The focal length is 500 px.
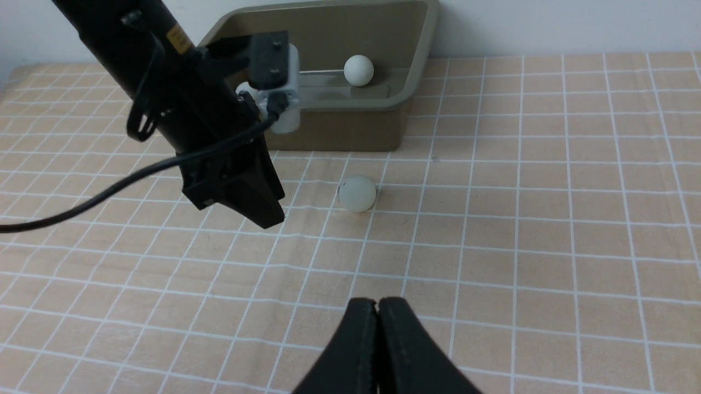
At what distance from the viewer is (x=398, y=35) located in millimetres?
656

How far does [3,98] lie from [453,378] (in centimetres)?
104.7

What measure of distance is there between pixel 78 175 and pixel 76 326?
25.4 centimetres

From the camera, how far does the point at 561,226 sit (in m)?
0.459

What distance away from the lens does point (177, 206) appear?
1.936 feet

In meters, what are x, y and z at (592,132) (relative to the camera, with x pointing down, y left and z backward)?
(-0.079, -0.247, -0.534)

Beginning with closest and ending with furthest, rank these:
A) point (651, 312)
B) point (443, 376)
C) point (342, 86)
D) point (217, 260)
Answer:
1. point (443, 376)
2. point (651, 312)
3. point (217, 260)
4. point (342, 86)

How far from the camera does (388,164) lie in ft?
1.856

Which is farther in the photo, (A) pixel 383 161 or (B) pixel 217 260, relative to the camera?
(A) pixel 383 161

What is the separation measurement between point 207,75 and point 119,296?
29.7 cm

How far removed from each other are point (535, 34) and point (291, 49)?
0.407m

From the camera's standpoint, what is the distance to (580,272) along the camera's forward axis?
1.390 feet

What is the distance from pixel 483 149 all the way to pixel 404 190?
0.102m

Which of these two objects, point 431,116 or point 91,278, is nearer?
point 91,278

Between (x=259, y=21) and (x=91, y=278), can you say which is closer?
(x=91, y=278)

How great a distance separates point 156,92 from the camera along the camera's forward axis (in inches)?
12.30

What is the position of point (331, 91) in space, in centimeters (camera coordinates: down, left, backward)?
(-15.8, 4.2, -68.3)

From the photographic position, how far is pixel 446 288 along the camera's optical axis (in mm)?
440

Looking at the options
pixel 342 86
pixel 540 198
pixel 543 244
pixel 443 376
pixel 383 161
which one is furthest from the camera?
pixel 342 86

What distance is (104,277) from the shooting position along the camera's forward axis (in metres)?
0.536

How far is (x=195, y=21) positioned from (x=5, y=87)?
0.429 metres

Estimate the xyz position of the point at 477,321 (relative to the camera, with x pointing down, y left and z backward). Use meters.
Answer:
(0.096, -0.096, -0.413)

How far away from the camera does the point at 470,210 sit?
495 millimetres
